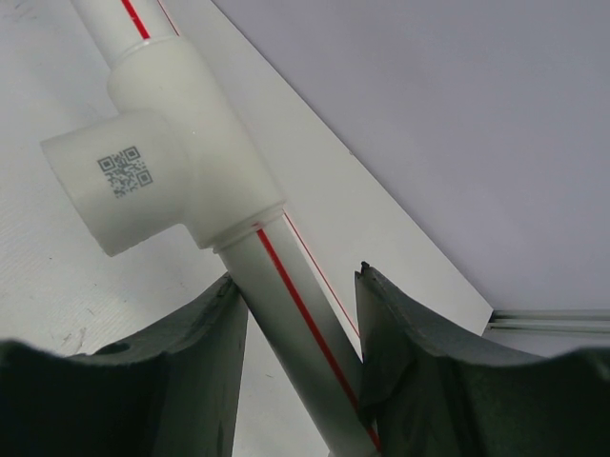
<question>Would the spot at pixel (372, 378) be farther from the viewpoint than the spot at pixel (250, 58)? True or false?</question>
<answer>false</answer>
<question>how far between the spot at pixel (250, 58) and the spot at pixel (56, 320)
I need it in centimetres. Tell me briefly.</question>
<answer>Roughly 45.1 centimetres in a straight line.</answer>
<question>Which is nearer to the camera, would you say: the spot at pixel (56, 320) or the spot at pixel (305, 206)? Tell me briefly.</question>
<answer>Going with the spot at pixel (56, 320).</answer>
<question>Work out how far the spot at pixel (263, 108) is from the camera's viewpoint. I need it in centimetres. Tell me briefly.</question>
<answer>I'd say 57.4 centimetres.</answer>
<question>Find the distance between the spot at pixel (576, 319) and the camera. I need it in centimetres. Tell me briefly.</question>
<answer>It's about 58.3 centimetres away.</answer>
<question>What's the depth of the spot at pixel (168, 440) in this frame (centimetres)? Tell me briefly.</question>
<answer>6.5 centimetres or so.</answer>
